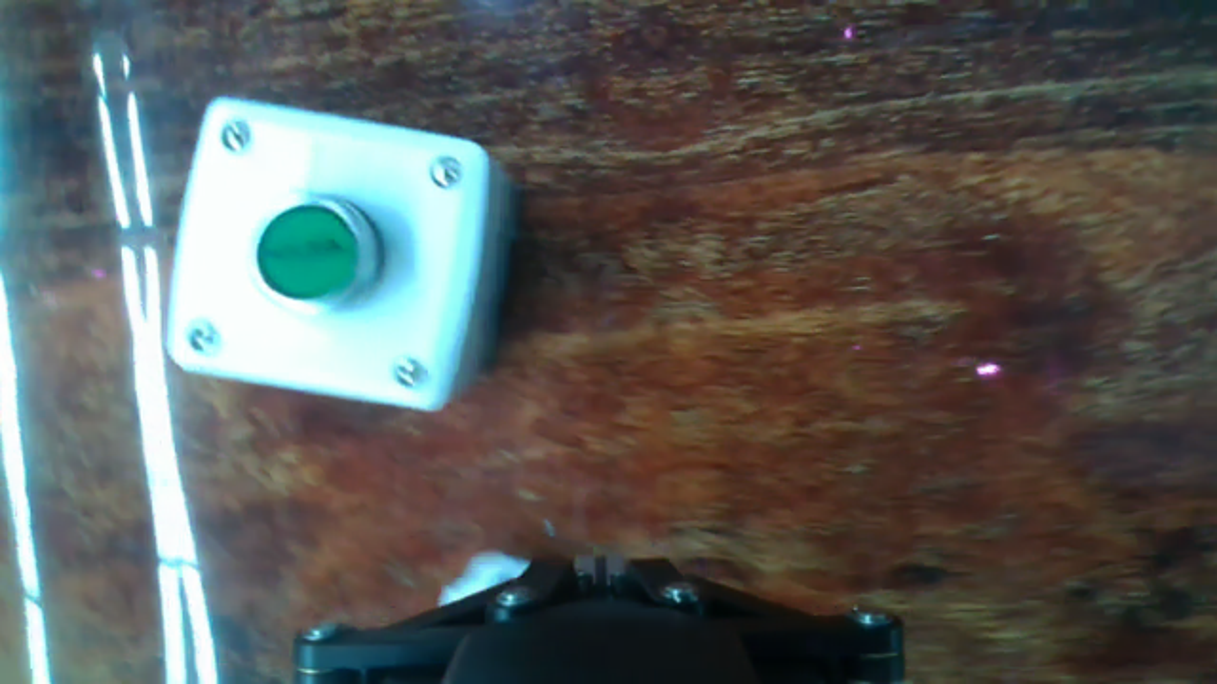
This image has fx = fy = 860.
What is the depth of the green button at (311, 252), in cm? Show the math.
Actual size ≈ 2.3 cm
Edges: (257, 252), (356, 252)
Size in pixels = 356 - 257 = 99 px
Depth = focal length * actual size / size in pixels = 860 * 2.3 / 99 = 20.0 cm
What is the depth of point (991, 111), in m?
0.285
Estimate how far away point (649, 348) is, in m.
0.290
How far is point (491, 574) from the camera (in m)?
0.295
